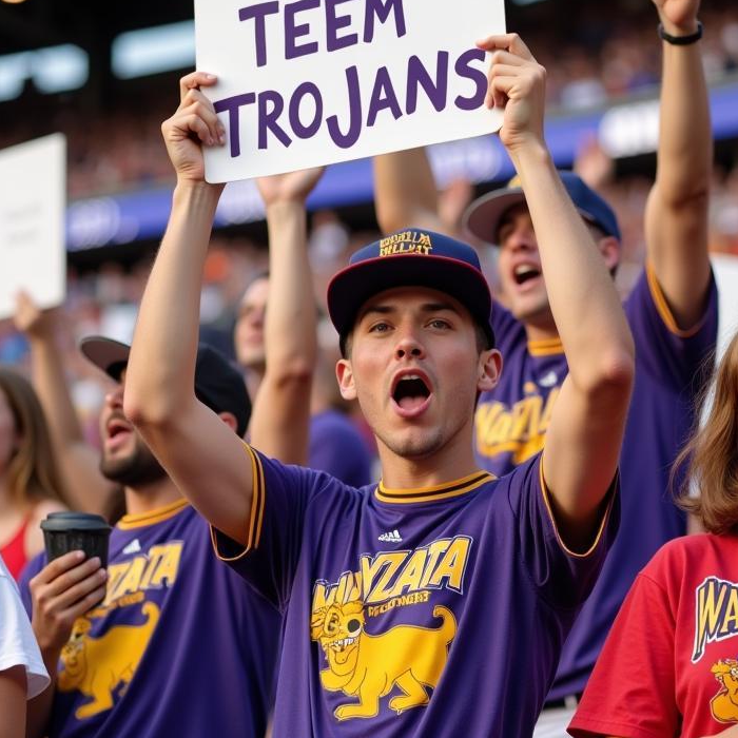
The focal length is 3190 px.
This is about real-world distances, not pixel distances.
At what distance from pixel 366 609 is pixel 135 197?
112 ft

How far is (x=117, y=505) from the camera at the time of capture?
7.99m

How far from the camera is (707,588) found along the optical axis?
510 cm

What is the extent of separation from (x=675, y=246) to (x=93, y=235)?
110ft

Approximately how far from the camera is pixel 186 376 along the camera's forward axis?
18.0ft

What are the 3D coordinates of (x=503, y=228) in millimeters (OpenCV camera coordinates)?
(345, -362, 8199)

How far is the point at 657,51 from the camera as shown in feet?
113

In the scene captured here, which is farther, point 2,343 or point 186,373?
point 2,343

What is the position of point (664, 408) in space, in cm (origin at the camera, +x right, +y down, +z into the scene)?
(66, 9, 714)

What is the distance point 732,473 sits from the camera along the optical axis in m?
5.39

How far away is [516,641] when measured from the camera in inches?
206

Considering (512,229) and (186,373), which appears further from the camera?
(512,229)

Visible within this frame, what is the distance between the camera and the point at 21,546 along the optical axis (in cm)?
855

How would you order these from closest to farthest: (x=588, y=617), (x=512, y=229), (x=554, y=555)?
(x=554, y=555)
(x=588, y=617)
(x=512, y=229)

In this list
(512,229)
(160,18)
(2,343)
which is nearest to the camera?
(512,229)

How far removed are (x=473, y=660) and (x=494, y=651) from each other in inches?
1.5

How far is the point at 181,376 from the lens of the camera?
548 cm

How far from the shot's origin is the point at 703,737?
4.80 m

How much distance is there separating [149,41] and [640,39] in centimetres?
1286

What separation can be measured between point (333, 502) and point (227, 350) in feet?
14.9

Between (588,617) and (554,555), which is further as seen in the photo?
(588,617)

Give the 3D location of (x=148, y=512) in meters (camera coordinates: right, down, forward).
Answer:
(-0.51, 0.33, 7.34)

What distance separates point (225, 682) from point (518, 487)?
62.2 inches
